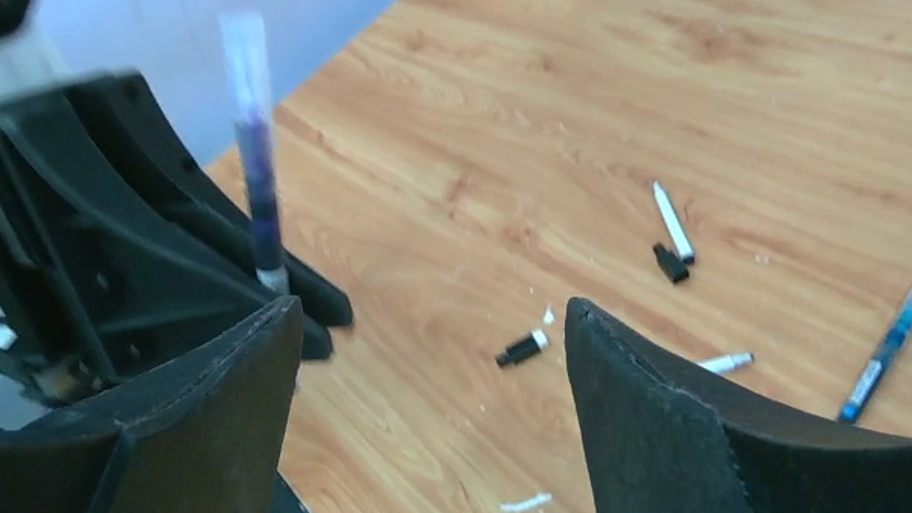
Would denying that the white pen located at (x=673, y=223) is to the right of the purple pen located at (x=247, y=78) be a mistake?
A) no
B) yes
B
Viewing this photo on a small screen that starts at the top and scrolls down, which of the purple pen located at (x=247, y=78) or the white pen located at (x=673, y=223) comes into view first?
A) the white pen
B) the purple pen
B
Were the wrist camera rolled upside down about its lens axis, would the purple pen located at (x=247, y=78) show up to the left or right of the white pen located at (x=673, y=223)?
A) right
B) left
A
